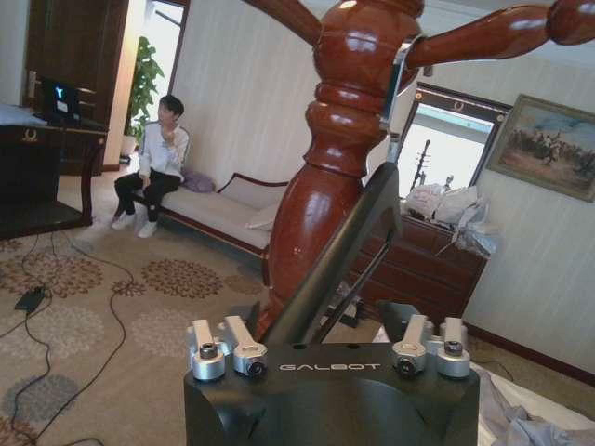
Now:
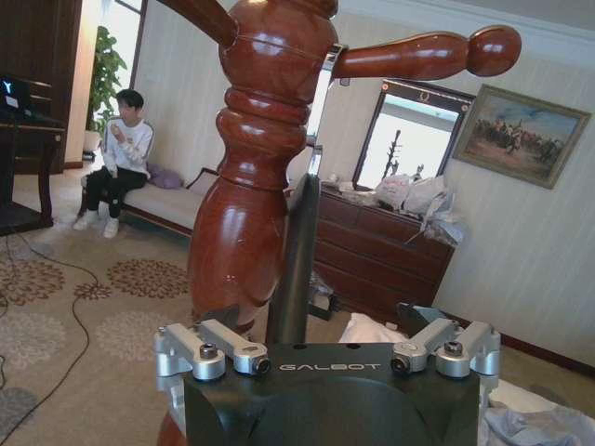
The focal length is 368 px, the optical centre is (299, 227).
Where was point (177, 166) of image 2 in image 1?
[209, 171]
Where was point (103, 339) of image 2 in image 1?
[138, 334]
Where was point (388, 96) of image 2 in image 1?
[421, 105]
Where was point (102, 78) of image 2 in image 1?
[141, 85]
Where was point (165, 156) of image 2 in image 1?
[198, 161]
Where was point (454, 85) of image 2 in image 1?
[491, 95]
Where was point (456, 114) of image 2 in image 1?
[491, 124]
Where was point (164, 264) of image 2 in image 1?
[195, 265]
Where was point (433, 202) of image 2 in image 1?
[466, 212]
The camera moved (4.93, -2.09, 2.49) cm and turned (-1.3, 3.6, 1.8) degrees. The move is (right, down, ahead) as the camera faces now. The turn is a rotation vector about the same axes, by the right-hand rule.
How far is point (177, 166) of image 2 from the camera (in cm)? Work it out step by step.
In image 1: (209, 171)
Lens distortion: small
Without the rotation = (209, 171) rotated by (1.3, -3.6, -1.8) degrees = (182, 165)
Disparity in x = 182 - 177 = 5 px, too small to triangulate
Depth by eye ≈ 369.6 cm
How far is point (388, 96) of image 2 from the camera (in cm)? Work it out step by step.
In image 1: (421, 105)
Lens distortion: small
Without the rotation = (421, 105) rotated by (1.3, -3.6, -1.8) degrees = (393, 95)
Disparity in x = 393 - 388 = 5 px, too small to triangulate
Depth by eye ≈ 305.4 cm
